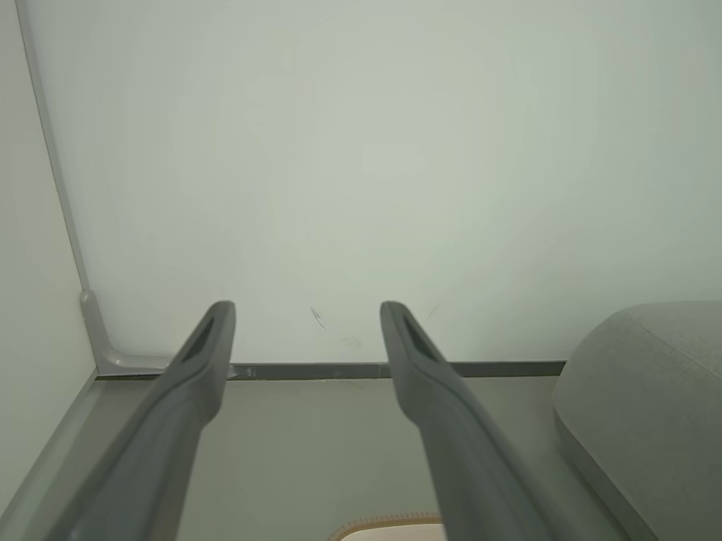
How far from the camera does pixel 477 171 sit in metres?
0.762

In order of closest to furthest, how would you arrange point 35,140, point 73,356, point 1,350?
point 1,350 < point 35,140 < point 73,356

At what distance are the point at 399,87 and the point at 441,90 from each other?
7.8 centimetres

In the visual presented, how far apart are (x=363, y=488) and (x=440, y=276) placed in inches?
18.29

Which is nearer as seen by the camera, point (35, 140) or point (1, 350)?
point (1, 350)

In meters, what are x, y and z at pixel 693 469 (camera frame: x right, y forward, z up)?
(0.426, 0.476, -0.255)

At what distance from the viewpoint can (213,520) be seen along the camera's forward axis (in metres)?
0.544

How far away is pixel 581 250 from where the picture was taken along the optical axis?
87.4 centimetres

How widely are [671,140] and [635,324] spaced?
1.478 feet

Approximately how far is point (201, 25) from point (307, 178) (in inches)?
12.23

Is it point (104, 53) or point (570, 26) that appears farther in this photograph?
point (570, 26)

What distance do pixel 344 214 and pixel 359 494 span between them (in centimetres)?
53.1

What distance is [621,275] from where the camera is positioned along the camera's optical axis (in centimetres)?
92.1

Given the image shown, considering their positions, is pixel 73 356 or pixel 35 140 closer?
pixel 35 140

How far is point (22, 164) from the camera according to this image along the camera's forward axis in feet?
1.698

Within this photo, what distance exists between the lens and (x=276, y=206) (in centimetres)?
71.9

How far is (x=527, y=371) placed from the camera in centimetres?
99.4

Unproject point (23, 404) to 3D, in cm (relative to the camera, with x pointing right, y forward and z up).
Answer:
(-53.8, 49.2, -21.5)

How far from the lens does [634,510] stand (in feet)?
1.809

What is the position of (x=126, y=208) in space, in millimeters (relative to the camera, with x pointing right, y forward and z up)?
(-463, 668, 125)

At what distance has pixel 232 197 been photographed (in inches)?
27.47

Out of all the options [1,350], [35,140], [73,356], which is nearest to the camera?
[1,350]

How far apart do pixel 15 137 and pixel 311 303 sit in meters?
0.610
